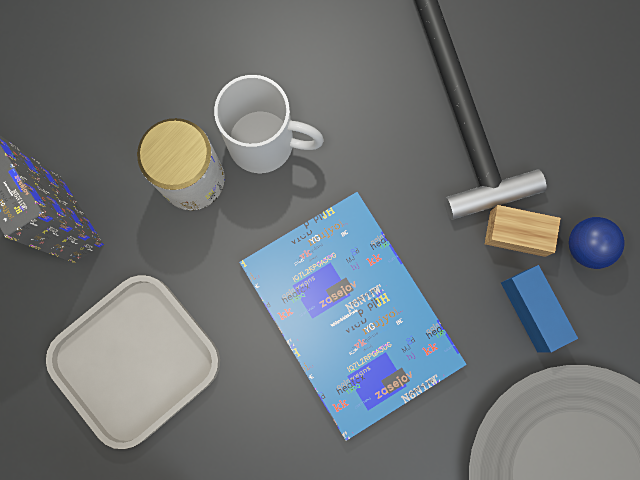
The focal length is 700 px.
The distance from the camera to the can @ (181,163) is 69.7 cm.
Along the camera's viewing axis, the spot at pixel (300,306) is 76.7 cm out.
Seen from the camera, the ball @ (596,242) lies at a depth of 74.1 cm.
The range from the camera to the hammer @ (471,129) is 79.2 cm.
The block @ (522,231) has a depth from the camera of 76.4 cm.
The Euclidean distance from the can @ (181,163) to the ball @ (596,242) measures 43.8 cm.
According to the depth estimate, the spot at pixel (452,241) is 79.6 cm from the camera.
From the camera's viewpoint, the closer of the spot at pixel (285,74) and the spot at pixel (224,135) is the spot at pixel (224,135).
